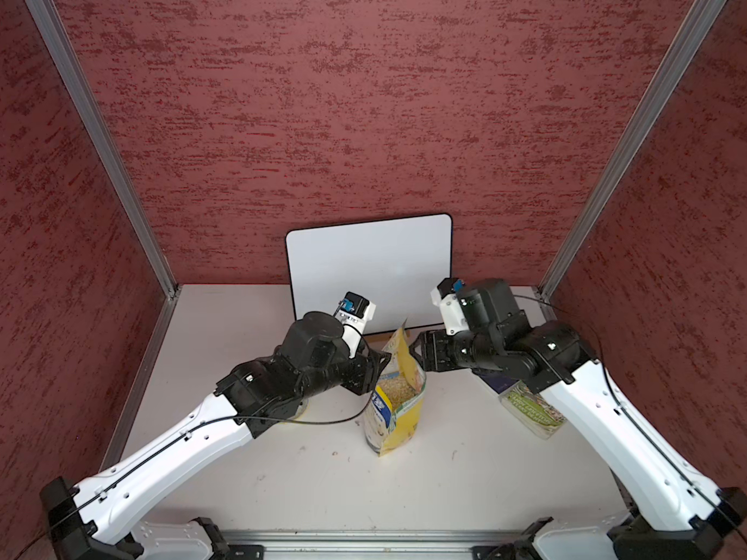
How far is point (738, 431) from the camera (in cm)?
66.5
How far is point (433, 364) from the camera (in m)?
0.613
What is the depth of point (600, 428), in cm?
43.3
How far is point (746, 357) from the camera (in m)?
0.653
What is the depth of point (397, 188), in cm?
100.2
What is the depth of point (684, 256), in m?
0.774
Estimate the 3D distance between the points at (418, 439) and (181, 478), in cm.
60.5
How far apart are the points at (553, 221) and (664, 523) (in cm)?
88.3
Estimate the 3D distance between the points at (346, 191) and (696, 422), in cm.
88.3
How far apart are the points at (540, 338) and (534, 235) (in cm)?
77.2
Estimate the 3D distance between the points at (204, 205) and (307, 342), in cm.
74.6
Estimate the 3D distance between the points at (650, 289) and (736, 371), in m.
0.247
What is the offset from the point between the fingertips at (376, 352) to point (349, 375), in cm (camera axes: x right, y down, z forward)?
-4.9, 2.9, -9.1
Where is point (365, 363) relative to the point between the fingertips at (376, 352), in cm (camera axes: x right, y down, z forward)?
-2.6, 0.8, -10.7
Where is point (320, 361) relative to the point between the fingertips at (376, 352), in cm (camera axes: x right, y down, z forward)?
-8.8, -0.2, -18.3
